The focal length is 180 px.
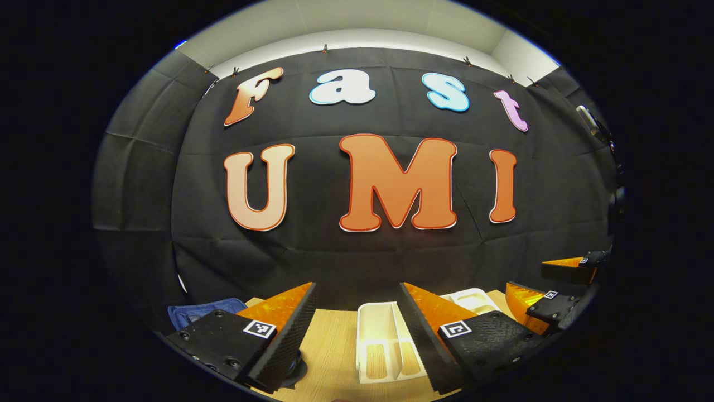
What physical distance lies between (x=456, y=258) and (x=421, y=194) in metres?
0.30

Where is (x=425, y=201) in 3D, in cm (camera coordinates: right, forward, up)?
(21.3, 51.6, 1.4)

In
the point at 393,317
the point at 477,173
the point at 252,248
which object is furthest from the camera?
the point at 252,248

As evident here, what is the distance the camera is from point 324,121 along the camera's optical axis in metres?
0.51

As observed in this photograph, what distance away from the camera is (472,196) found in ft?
1.67

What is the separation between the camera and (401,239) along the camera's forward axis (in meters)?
0.54

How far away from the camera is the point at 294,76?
19.76 inches

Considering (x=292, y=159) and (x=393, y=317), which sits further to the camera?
(x=292, y=159)

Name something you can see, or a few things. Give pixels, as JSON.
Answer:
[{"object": "tabletop", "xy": [329, 345]}]

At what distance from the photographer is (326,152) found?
51.4cm

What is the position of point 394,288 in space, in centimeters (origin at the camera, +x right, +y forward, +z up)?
(13.7, 57.2, -34.0)

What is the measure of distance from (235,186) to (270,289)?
1.615ft

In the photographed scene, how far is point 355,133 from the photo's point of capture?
50.5 centimetres

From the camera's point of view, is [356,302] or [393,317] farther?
[356,302]

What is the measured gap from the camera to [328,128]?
50.7 cm

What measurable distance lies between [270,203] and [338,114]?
394 millimetres

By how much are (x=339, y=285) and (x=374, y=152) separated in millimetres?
517

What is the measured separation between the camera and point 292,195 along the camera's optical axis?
0.53m
